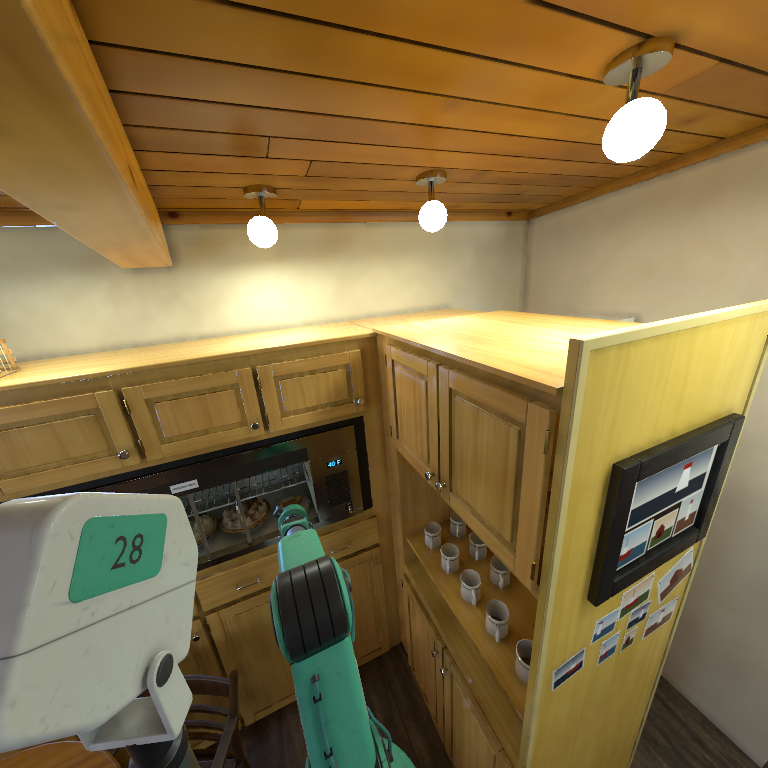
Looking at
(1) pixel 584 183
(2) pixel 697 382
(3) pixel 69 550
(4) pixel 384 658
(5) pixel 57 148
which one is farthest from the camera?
(4) pixel 384 658

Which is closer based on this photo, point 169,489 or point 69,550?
point 69,550

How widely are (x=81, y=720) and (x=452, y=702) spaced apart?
1601mm

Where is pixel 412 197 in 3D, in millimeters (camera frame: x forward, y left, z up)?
(1467, -134, 874)

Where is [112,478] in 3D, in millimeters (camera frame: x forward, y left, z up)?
(1112, 964, -336)

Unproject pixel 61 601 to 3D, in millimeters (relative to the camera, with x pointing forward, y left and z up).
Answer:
(258, 266, -179)

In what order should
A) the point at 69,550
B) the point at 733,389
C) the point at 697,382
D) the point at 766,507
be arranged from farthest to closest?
1. the point at 766,507
2. the point at 733,389
3. the point at 697,382
4. the point at 69,550

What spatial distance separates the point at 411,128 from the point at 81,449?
1428 millimetres

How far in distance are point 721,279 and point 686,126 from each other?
60.7 cm

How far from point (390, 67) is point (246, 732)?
9.344 feet

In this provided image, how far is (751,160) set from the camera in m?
1.134

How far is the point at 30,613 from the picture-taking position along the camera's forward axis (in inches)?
9.30

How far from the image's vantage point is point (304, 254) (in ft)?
5.136

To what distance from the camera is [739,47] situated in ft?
2.239

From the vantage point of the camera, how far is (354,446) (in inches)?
56.94

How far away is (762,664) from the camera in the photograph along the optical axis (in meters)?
1.376

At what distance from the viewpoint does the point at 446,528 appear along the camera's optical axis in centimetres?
160.3

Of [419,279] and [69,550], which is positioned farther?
[419,279]

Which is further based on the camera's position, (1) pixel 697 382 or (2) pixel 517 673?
(2) pixel 517 673

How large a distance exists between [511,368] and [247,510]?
1.395 metres

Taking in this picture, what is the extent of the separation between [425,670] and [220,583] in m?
1.103

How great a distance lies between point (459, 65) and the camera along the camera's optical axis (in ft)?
2.121

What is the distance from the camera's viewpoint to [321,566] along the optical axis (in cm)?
50.3
